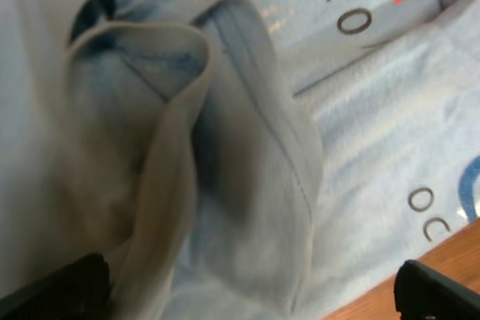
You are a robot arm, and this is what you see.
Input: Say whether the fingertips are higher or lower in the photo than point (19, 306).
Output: The fingertips are higher in the photo.
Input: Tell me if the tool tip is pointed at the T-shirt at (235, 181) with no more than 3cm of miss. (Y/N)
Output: Y.
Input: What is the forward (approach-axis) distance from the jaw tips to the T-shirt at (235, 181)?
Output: Close to 3.2cm.
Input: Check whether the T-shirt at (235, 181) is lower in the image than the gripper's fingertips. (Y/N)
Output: N.
